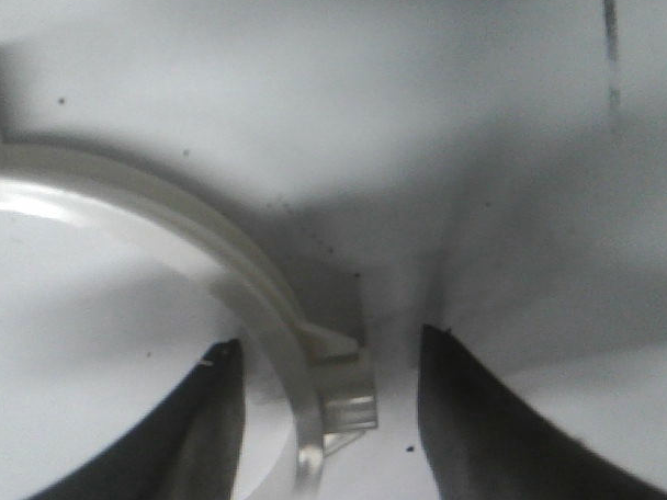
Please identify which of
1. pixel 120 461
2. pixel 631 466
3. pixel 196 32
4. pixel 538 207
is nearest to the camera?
pixel 120 461

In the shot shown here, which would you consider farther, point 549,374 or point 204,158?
point 549,374

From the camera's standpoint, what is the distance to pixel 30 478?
0.444 ft

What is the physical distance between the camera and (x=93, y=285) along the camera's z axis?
11.6cm

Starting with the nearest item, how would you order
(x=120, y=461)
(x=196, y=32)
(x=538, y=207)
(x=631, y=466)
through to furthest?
(x=120, y=461)
(x=196, y=32)
(x=538, y=207)
(x=631, y=466)

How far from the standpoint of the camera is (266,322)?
0.11 m

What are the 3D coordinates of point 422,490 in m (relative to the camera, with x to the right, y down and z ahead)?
(0.024, 0.065, 0.148)

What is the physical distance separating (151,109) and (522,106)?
73mm

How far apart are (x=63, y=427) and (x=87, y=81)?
0.268 ft

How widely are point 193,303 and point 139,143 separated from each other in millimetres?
37

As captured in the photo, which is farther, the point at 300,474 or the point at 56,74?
the point at 300,474

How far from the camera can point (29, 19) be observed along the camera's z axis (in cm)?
9.4

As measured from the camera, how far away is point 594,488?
0.07 meters

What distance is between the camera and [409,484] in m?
0.15

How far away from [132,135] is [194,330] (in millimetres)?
45

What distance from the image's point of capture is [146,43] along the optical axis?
0.321ft

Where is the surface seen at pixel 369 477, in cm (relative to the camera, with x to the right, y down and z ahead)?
(0.9, 6.0, 14.5)

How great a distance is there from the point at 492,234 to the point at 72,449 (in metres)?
0.11

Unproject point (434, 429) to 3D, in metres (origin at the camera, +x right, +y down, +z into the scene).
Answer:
(0.017, 0.030, 0.091)

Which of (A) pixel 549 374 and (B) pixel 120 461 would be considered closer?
(B) pixel 120 461

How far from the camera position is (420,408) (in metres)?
0.10

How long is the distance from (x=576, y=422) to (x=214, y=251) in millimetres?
105

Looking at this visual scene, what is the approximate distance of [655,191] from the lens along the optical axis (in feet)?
0.39
